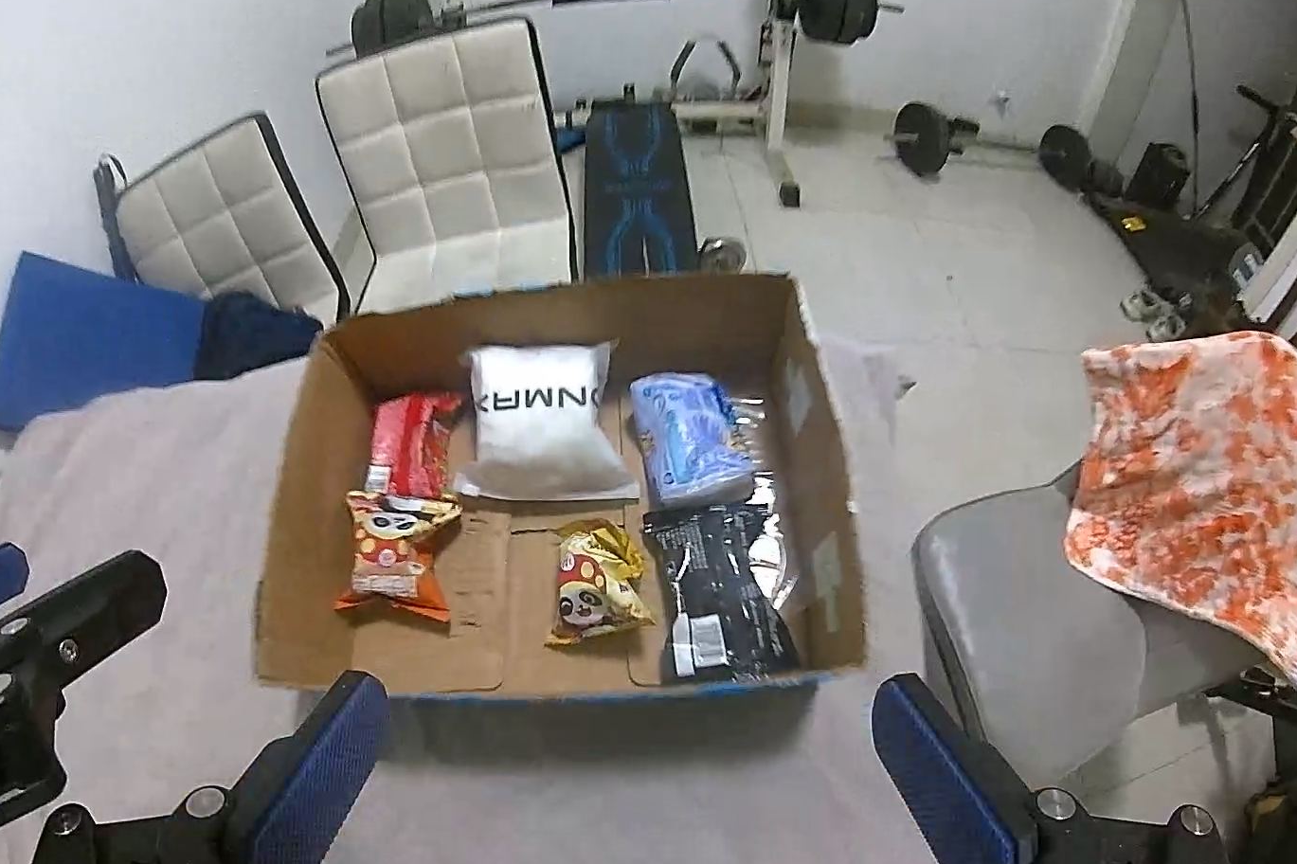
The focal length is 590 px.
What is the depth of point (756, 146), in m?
1.792
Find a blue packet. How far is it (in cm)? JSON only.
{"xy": [682, 416], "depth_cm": 38.3}
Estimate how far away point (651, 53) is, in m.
1.553
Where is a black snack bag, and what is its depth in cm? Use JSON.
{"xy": [725, 634], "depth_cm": 34.5}
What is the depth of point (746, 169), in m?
1.729
